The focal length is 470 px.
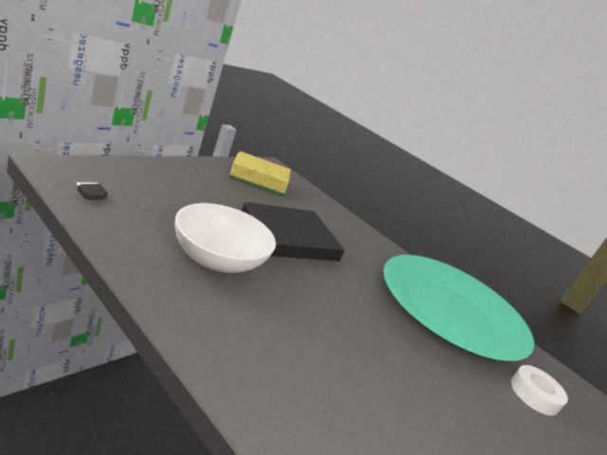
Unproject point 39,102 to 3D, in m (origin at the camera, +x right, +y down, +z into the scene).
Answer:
(-0.490, -0.231, 0.876)

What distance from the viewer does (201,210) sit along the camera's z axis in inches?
24.31

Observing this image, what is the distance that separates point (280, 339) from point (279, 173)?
15.80 inches

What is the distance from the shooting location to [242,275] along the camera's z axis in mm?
584

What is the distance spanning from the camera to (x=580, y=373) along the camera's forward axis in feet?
7.812

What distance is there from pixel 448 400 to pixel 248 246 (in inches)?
11.89

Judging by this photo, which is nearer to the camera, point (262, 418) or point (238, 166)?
point (262, 418)

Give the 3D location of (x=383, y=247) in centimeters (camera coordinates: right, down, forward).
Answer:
(13.7, 3.5, 80.7)

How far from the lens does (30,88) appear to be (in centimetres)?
85.3

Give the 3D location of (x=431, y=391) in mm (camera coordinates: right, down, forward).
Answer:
(140, 181, 519)

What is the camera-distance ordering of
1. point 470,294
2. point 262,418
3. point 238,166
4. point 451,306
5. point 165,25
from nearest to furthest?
1. point 262,418
2. point 451,306
3. point 470,294
4. point 238,166
5. point 165,25

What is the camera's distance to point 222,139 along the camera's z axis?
8.626ft

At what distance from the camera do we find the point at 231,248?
620mm

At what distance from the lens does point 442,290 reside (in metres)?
0.737

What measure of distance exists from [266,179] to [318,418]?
480mm

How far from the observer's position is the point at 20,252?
1017mm

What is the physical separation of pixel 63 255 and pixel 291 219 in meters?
0.661

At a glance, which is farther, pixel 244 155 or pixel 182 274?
pixel 244 155

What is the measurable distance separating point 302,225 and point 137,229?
0.243 metres

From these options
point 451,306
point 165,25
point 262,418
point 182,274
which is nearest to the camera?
point 262,418

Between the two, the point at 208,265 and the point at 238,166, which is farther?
the point at 238,166

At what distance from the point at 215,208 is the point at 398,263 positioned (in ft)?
0.970

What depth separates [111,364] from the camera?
1407mm
